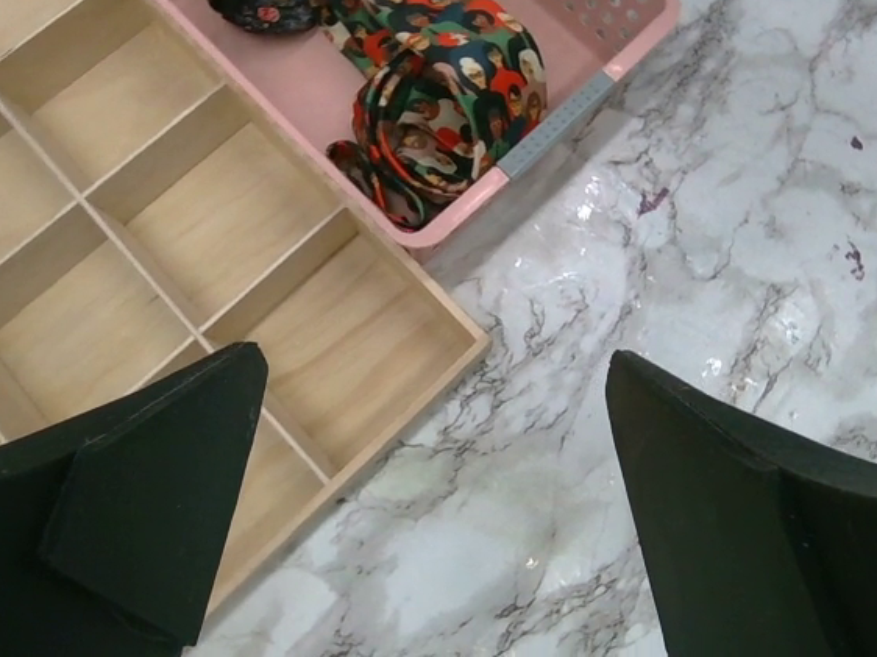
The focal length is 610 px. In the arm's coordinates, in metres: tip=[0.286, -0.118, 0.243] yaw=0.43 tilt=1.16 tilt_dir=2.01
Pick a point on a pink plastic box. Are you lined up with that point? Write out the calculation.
Pink plastic box: pixel (595, 10)
Where the gripper would land if lowered straight down: (448, 427)
Offset right in the picture ≈ 0.096 m
Offset up in the picture ≈ 0.255 m
Picture right, in the arm's axes = (cos(yaw), sin(yaw)) = (cos(0.43), sin(0.43)) = (0.909, 0.417)
Picture up, in the arm's axes = (-sin(yaw), cos(yaw)) = (-0.417, 0.909)
Move = offset right · picture right + offset up · picture up = 0.096 · (0.909, 0.417) + 0.255 · (-0.417, 0.909) = (-0.019, 0.272) m
New position = tip + move = (0.286, -0.118) + (-0.019, 0.272) = (0.267, 0.154) m
Length of the move = √((-0.019)² + 0.272²) = 0.273 m
Lined up (within 0.02 m)? 0.273 ≥ 0.02, so no
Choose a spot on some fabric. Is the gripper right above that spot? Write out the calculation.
Fabric: pixel (453, 94)
Where the gripper would land if lowered straight down: (448, 427)
Offset right in the picture ≈ 0.005 m
Offset up in the picture ≈ 0.172 m
Picture right, in the arm's axes = (cos(yaw), sin(yaw)) = (cos(0.43), sin(0.43)) = (0.909, 0.417)
Picture up, in the arm's axes = (-sin(yaw), cos(yaw)) = (-0.417, 0.909)
Move = offset right · picture right + offset up · picture up = 0.005 · (0.909, 0.417) + 0.172 · (-0.417, 0.909) = (-0.067, 0.158) m
New position = tip + move = (0.286, -0.118) + (-0.067, 0.158) = (0.219, 0.040) m
Length of the move = √((-0.067)² + 0.158²) = 0.172 m
Lined up (within 0.02 m)? 0.172 ≥ 0.02, so no
